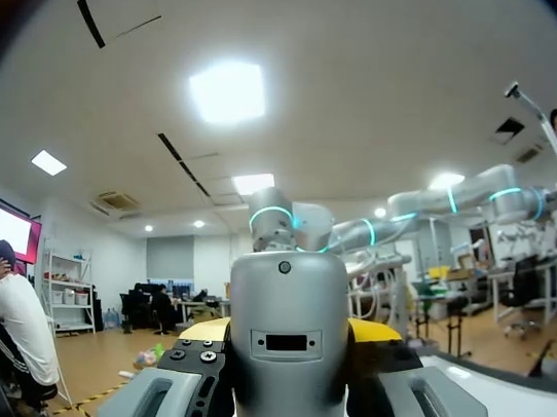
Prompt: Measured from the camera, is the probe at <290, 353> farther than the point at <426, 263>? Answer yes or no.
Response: no

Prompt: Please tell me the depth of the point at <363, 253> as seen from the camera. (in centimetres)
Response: 146.1 centimetres

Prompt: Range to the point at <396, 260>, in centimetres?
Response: 180.7 centimetres

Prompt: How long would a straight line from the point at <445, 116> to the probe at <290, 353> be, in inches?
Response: 111.8 inches

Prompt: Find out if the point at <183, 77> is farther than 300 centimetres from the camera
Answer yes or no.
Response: no

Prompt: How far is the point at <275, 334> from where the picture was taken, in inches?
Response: 2.7 inches

